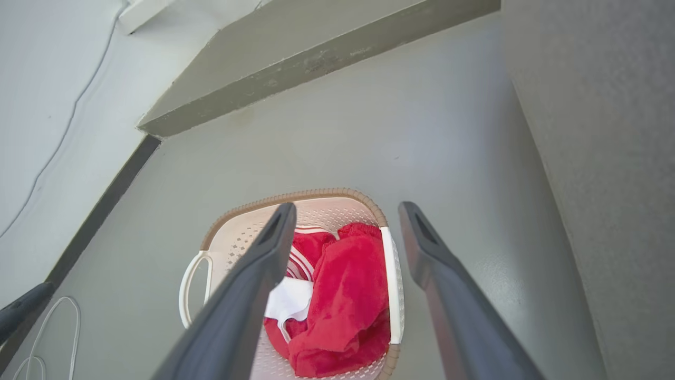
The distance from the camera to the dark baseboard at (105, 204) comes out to 76 centimetres.
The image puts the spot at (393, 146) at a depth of 45 centimetres.
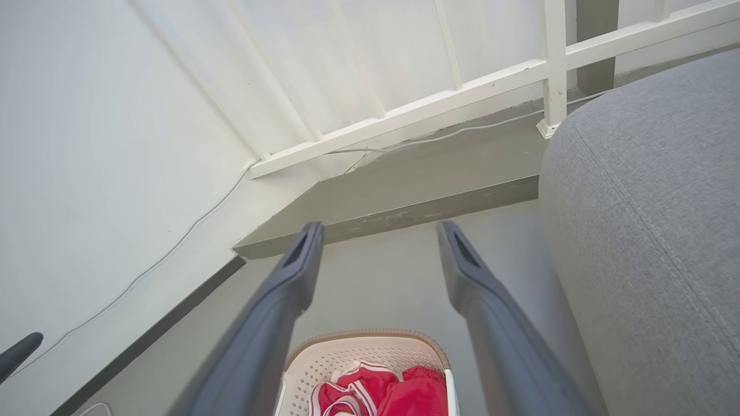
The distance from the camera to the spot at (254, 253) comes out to 93 centimetres.
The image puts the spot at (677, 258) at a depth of 19 centimetres.
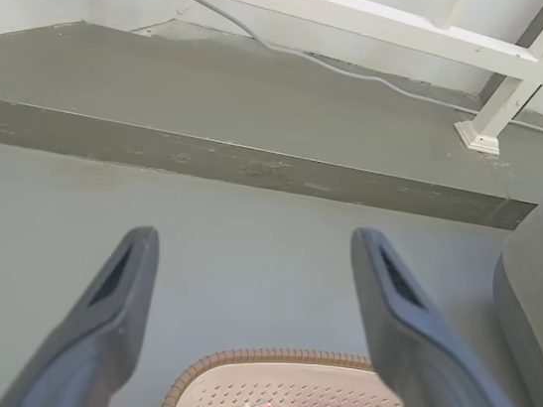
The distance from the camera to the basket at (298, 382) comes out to 45 centimetres.
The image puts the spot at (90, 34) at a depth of 78 centimetres.
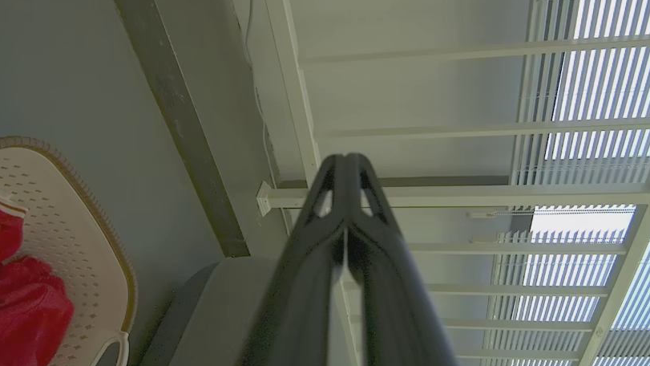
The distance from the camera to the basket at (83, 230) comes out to 46 centimetres.
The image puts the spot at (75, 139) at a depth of 57 centimetres.
